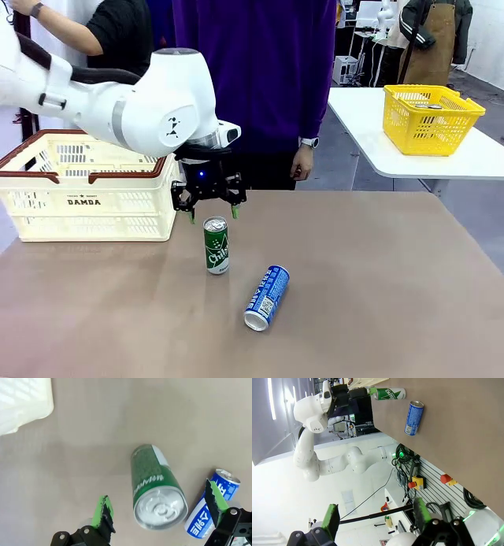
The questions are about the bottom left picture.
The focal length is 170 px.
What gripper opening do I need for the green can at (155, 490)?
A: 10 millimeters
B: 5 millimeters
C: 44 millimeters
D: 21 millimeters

C

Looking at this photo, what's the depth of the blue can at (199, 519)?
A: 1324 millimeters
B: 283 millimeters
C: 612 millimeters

B

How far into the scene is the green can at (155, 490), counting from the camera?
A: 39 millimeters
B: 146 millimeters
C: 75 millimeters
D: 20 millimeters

B

